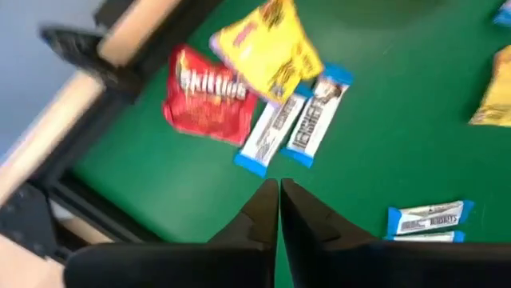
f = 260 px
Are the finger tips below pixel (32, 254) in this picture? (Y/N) N.
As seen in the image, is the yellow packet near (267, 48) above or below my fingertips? The yellow packet near (267, 48) appears above the fingertips in the image.
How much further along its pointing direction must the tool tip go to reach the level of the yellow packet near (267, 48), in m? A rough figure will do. The along-axis distance from the fingertips to the yellow packet near (267, 48) works out to 0.12 m.
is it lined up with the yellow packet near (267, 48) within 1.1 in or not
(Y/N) N
